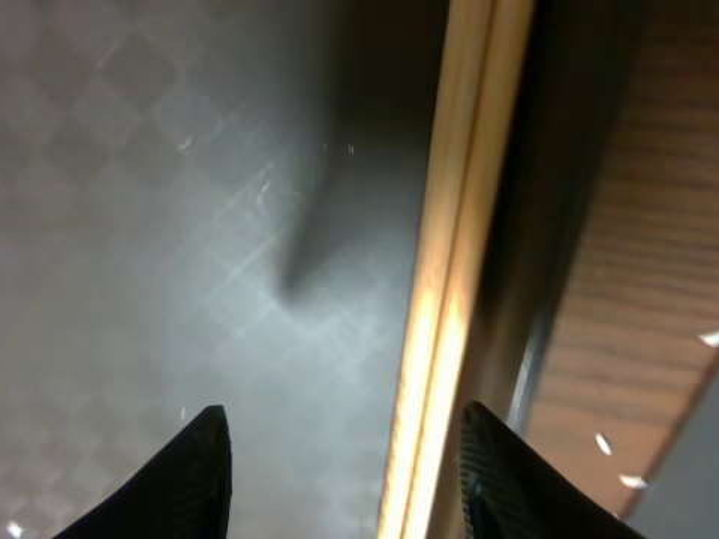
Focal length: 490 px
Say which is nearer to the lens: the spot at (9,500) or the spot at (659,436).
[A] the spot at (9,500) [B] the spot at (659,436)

B

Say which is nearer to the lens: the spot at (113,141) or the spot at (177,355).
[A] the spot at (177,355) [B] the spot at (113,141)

B

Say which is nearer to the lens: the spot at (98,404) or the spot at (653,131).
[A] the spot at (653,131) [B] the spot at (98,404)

A

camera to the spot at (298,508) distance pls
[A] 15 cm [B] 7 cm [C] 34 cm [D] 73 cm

A

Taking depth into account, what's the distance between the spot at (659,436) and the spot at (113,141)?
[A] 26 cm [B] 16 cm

B

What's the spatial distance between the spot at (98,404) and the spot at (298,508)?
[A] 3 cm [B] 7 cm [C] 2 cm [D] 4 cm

B

